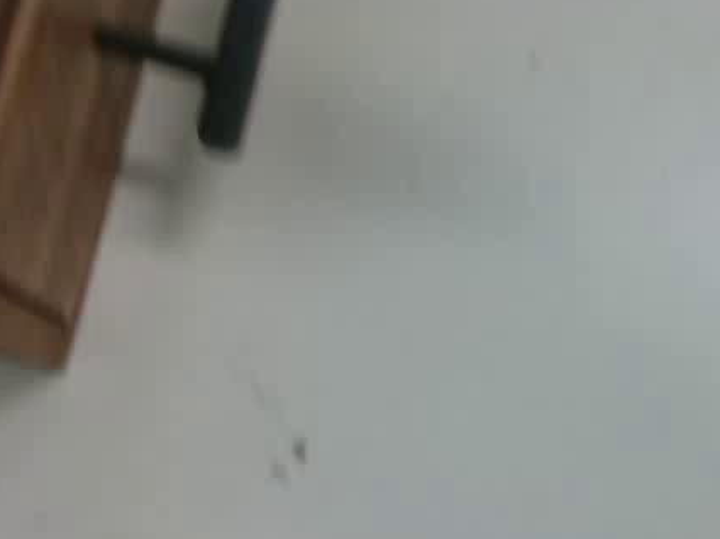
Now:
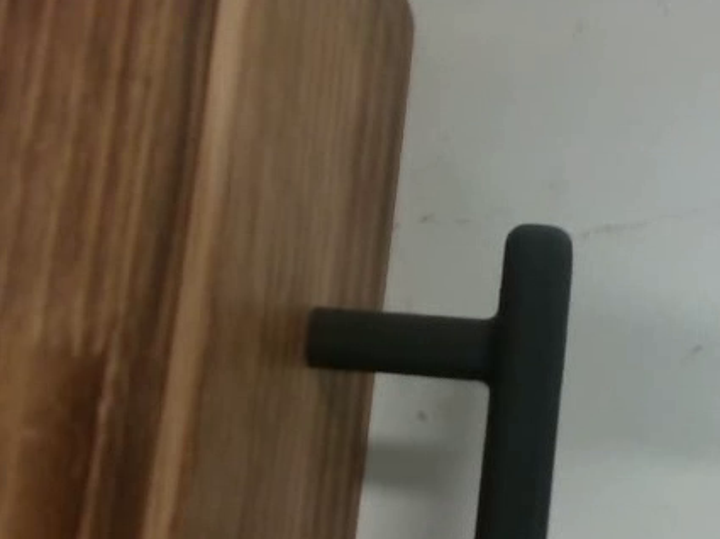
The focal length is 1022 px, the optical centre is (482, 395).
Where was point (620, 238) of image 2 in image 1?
out of view
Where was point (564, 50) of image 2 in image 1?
out of view
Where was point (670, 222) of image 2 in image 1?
out of view
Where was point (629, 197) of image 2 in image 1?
out of view
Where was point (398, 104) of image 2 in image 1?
out of view
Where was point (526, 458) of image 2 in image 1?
out of view
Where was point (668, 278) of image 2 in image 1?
out of view
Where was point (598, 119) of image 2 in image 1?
out of view
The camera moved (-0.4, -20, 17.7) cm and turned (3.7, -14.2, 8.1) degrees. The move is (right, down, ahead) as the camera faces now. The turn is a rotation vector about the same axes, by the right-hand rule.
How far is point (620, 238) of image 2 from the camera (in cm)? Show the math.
Match in image 1: out of view, so can't triangulate
Depth by eye: about 29.7 cm
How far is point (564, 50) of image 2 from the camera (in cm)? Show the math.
Match in image 1: out of view, so can't triangulate
Depth by eye: about 31.0 cm
